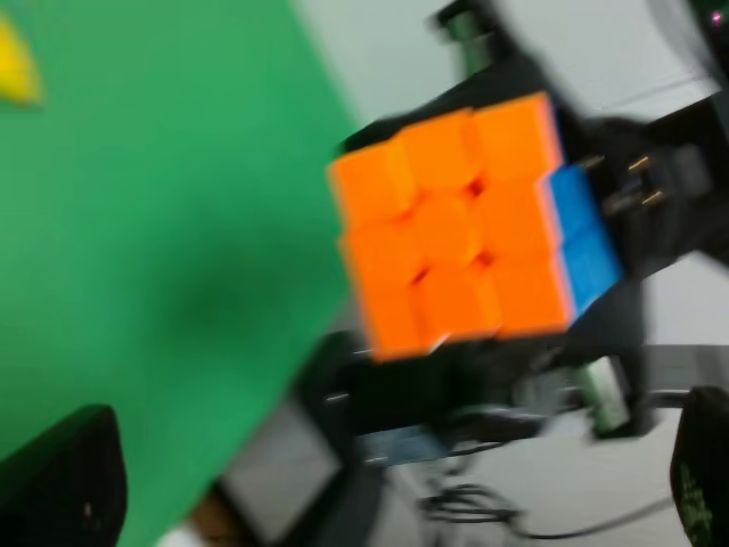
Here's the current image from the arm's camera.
[request] How far is the point at (41,47) from where the picture was taken?
[reply] In camera coordinates, the point at (41,47) has a depth of 18.3 in.
[request] I'd like to know which is nearer the camera: the point at (260,400) or the point at (54,270).
[reply] Out of the point at (260,400) and the point at (54,270), closest to the camera is the point at (54,270).
[request] Compute the depth of the point at (79,138) in camera coordinates.
[reply] From the viewpoint of this photo, the point at (79,138) is 18.8 in away.
[request] distance camera the point at (381,386)
[reply] The estimated depth of the point at (381,386) from the camera is 23.5 in.
[request] Based on this photo, what's the distance between the point at (41,47) and the point at (54,270)?
[reply] distance from the point at (41,47) to the point at (54,270) is roughly 6.0 in
